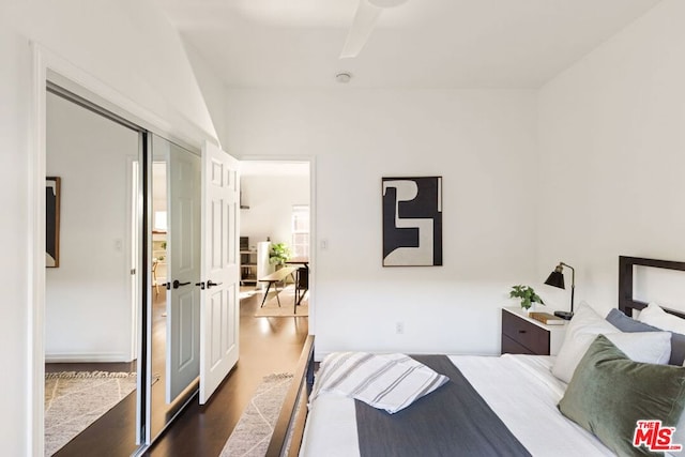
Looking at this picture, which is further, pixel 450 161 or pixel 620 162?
pixel 450 161

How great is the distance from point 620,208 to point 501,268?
3.84ft

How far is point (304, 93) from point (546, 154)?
92.8 inches

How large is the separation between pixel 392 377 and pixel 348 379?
0.21 m

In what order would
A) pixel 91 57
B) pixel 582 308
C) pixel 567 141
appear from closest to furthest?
pixel 91 57
pixel 582 308
pixel 567 141

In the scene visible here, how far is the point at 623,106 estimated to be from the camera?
2.29 m

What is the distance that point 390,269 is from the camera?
3307 mm

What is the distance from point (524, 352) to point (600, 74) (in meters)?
2.20

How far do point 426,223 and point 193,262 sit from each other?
2.12m

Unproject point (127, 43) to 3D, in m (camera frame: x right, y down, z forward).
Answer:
(-1.11, -0.96, 1.75)

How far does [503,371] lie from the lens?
1776 millimetres

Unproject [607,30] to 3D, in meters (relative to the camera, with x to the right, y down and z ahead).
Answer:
(1.81, -1.35, 2.31)

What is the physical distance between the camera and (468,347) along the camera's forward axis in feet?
10.8

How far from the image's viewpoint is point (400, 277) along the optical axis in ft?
10.9

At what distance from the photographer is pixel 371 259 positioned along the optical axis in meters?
3.31

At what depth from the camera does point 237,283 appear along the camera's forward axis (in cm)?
319

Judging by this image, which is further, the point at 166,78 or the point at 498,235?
the point at 498,235

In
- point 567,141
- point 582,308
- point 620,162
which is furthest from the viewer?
point 567,141

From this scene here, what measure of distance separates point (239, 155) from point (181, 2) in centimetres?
140

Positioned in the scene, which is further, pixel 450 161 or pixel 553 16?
pixel 450 161

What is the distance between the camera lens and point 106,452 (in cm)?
194

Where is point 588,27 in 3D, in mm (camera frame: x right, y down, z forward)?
(1648, -1350, 2270)

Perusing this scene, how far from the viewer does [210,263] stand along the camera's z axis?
252cm
